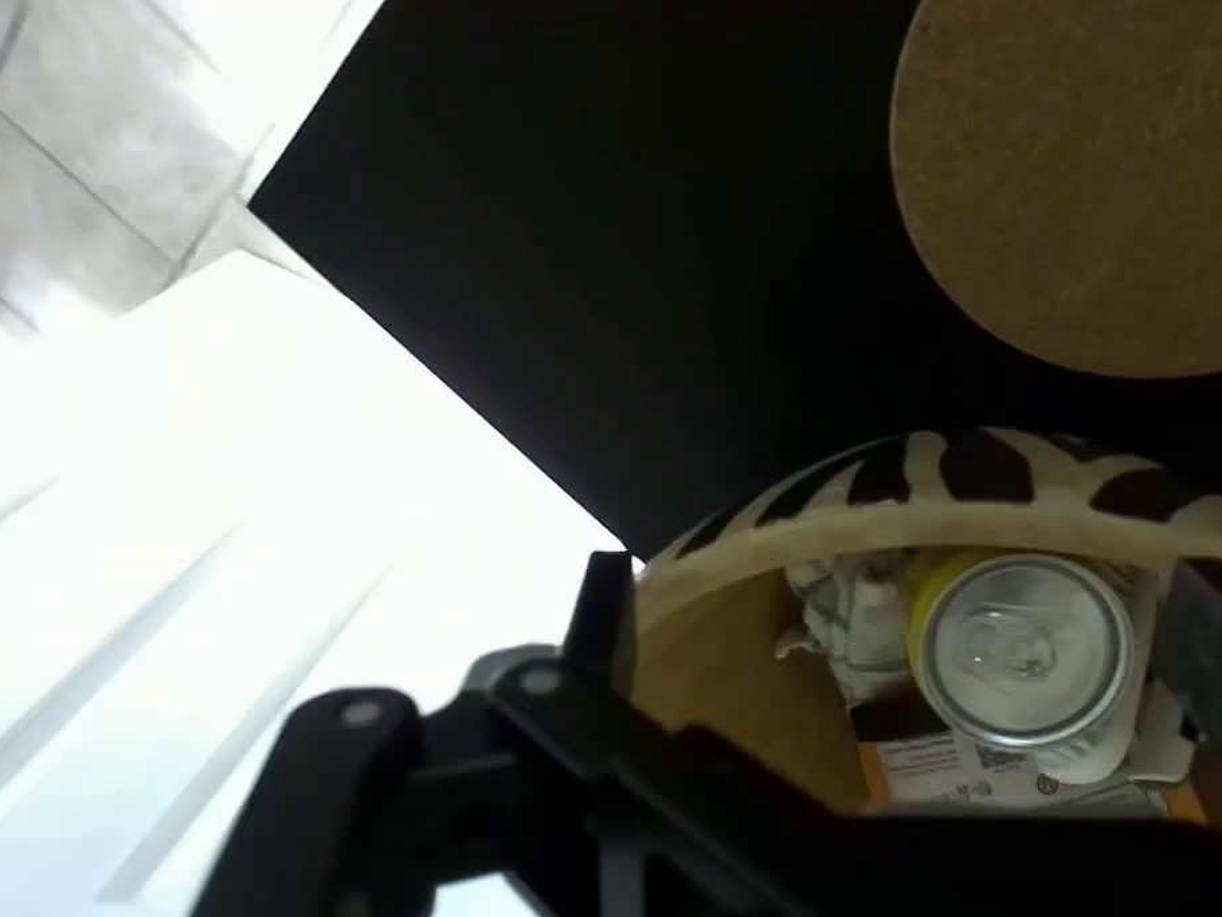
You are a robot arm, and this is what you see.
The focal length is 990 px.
Width of the can greater than 0.03 meters? True or false? true
Please tell me the depth of the can as seen from the camera. Approximately 0.253 meters.
